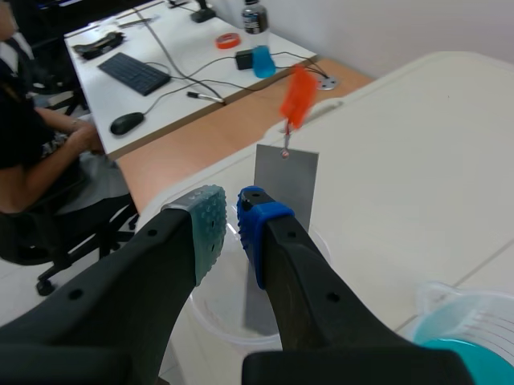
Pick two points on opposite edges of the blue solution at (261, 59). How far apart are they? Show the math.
True size ≈ 8.8 cm
Edge pixels: (257, 47), (267, 77)
Size in pixels = sqrt((267 - 257)^2 + (77 - 47)^2) = 32 px
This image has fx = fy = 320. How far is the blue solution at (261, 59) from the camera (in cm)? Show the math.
Depth = focal length * true size / size in pixels = 320 * 8.8 / 32 = 88.0 cm
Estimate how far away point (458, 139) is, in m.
0.357
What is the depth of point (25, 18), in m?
1.660
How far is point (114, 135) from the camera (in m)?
0.859
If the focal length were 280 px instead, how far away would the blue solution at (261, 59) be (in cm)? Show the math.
Depth = focal length * true size / size in pixels = 280 * 8.8 / 32 = 77.0 cm
